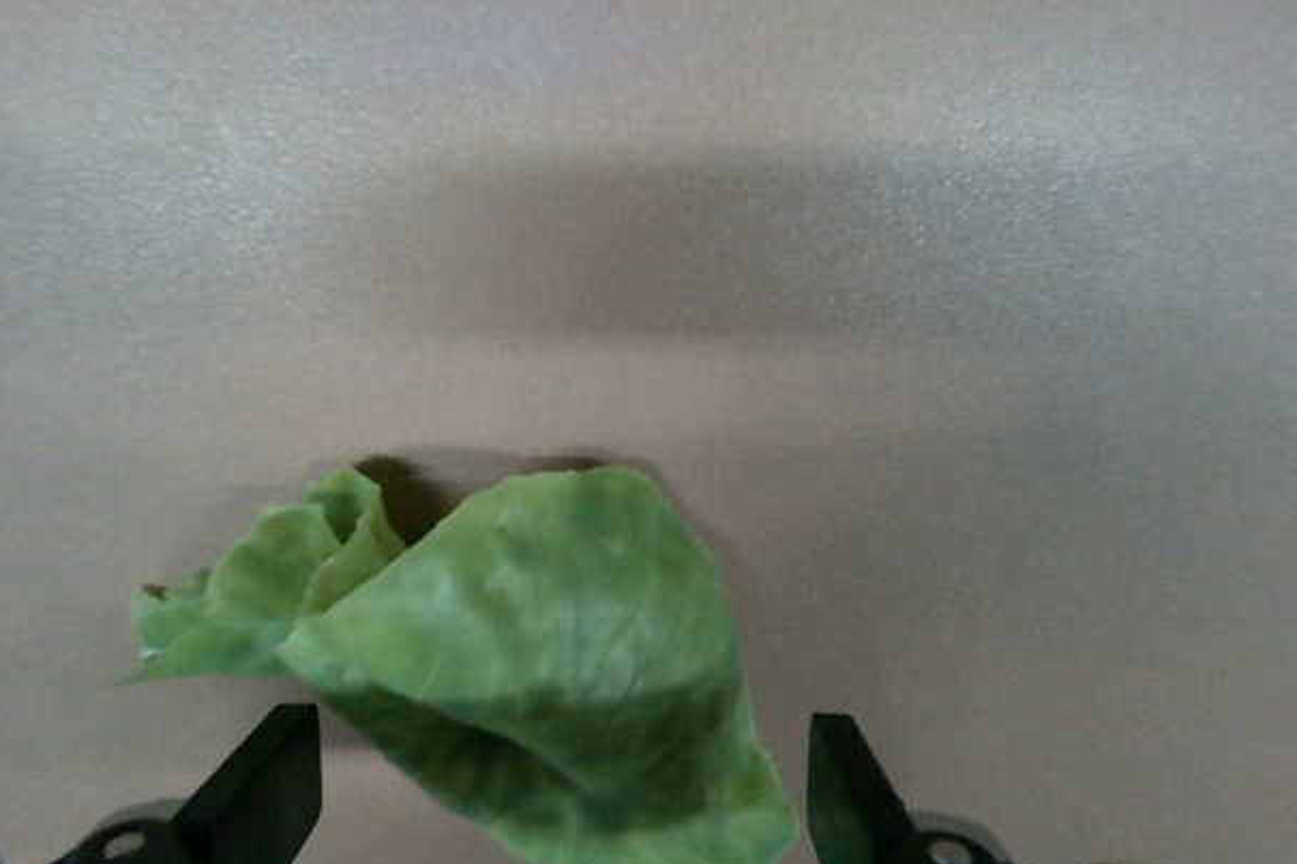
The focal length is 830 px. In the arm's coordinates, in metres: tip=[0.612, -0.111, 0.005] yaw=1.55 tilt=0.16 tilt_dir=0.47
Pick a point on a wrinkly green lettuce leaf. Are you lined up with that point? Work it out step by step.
Wrinkly green lettuce leaf: pixel (502, 684)
Spot straight below the gripper: (565, 752)
Offset right in the picture ≈ -0.010 m
Offset up in the picture ≈ 0.030 m
Picture right, in the arm's axes = (cos(yaw), sin(yaw)) = (cos(1.55), sin(1.55)) = (0.021, 1.000)
Picture up, in the arm's axes = (-sin(yaw), cos(yaw)) = (-1.000, 0.021)
Move = offset right × picture right + offset up × picture up = -0.010 × (0.021, 1.000) + 0.030 × (-1.000, 0.021) = (-0.030, -0.009) m
New position = tip + move = (0.612, -0.111) + (-0.030, -0.009) = (0.582, -0.120) m
Length of the move = √((-0.030)² + (-0.009)²) = 0.031 m
Lined up (within 0.02 m)? 0.031 ≥ 0.02, so no
